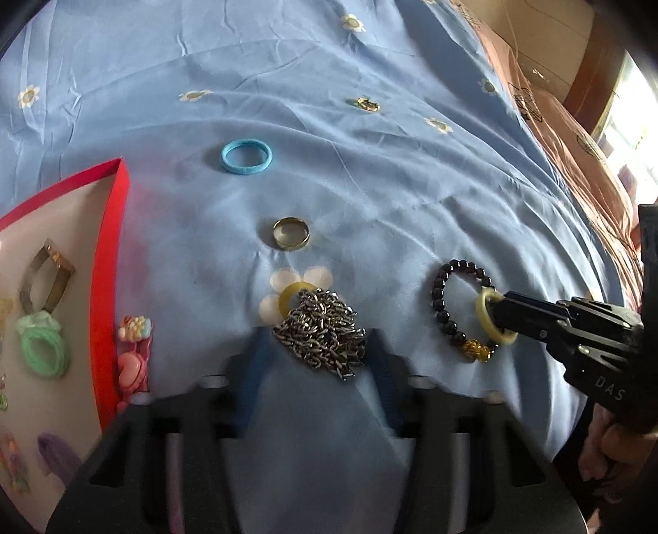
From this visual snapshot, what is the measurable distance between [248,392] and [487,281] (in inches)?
6.35

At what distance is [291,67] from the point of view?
0.298 m

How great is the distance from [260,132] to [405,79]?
372mm

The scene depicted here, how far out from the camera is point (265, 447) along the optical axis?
3.46 inches

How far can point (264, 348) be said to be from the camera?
0.105 metres

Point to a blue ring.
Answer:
[246, 157]

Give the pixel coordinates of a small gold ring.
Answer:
[367,104]

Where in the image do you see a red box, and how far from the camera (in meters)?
(111, 263), 0.119 meters

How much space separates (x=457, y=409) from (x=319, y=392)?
63mm

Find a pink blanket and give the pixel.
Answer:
[576,156]

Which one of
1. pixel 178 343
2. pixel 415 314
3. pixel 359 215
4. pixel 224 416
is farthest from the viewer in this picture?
pixel 359 215

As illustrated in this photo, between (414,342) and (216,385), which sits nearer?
(216,385)

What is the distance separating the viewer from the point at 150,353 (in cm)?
10.5

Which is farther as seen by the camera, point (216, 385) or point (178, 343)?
point (178, 343)

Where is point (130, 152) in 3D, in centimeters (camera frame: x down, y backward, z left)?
(-11.3, -17.4, 17.8)

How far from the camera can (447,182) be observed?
7.94 inches

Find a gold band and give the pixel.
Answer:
(291, 233)

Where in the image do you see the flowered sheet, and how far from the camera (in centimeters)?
[411, 197], 18.7 centimeters

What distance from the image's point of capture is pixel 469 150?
0.256 metres

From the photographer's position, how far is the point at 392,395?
7.8 cm

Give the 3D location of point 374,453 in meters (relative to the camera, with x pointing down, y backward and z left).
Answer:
(0.080, -0.087, -0.025)

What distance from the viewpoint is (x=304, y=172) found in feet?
0.603

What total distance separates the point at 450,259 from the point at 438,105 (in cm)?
40.3
